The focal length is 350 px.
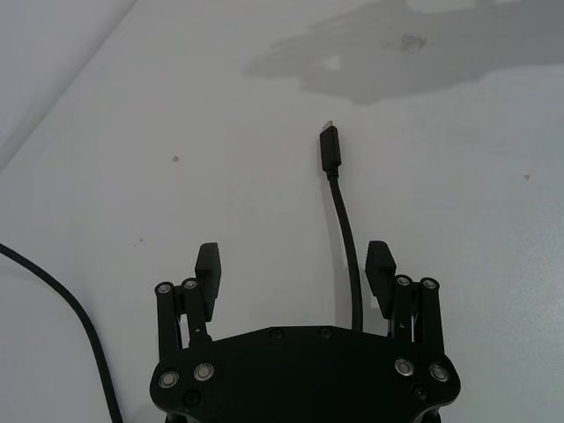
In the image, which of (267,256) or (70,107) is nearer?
(267,256)

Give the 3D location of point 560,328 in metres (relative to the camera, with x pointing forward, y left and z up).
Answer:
(0.152, -0.124, -0.051)

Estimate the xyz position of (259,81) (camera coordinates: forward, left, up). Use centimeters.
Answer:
(27.0, 1.7, 10.3)

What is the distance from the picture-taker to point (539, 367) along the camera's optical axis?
5.82 inches

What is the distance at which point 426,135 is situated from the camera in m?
0.21

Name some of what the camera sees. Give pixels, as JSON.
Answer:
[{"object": "data cable", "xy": [345, 239]}]

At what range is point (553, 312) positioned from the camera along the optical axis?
0.511 ft

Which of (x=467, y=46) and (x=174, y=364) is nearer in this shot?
(x=174, y=364)

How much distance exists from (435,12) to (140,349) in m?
0.31

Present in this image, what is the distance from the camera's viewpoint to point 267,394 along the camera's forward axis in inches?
3.88

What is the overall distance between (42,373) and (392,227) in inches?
8.27

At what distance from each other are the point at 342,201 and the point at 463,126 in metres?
0.09

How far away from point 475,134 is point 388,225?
0.259ft

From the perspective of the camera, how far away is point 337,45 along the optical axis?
26.6cm

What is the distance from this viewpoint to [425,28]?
256 millimetres

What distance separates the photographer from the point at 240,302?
7.27 inches

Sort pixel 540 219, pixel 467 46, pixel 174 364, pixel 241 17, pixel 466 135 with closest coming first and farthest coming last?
pixel 174 364 → pixel 540 219 → pixel 466 135 → pixel 467 46 → pixel 241 17

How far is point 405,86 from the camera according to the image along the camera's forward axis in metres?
0.23
